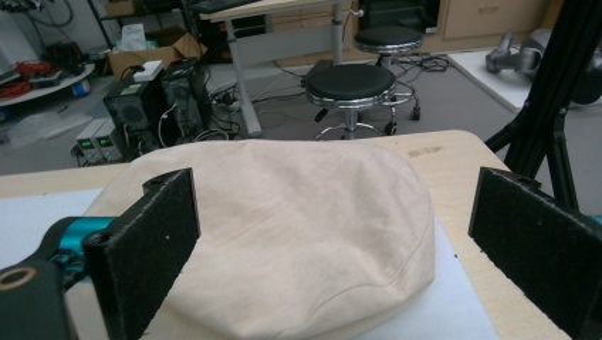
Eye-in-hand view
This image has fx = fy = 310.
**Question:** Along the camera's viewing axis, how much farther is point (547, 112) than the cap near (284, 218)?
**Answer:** 27.6 in

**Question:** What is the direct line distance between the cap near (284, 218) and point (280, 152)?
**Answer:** 2.7 in

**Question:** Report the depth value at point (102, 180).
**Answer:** 14.7 in

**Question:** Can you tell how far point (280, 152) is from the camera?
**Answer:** 10.8 in

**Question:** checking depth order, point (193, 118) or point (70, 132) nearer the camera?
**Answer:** Point (193, 118)

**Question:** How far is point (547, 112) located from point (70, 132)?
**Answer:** 96.5 in

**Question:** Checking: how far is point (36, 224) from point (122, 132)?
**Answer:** 51.0 in

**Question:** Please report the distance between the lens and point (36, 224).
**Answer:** 12.2 in

